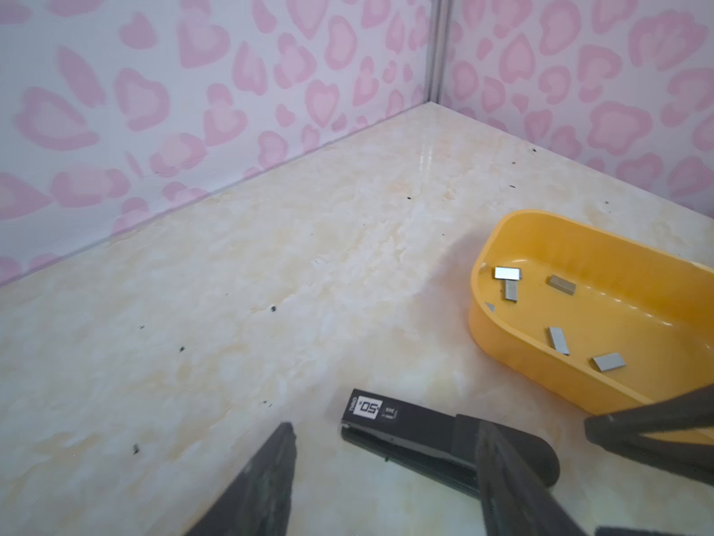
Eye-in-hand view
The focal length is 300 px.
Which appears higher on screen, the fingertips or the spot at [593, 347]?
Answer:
The spot at [593, 347].
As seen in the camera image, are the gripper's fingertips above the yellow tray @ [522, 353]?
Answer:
No.
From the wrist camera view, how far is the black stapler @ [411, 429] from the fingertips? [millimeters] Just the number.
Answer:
128
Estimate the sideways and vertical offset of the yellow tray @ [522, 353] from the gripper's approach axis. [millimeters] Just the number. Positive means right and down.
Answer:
(116, 81)
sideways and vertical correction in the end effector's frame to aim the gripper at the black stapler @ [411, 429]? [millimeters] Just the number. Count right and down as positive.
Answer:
(21, 100)
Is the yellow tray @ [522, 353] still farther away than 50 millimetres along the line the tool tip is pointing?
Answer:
Yes.
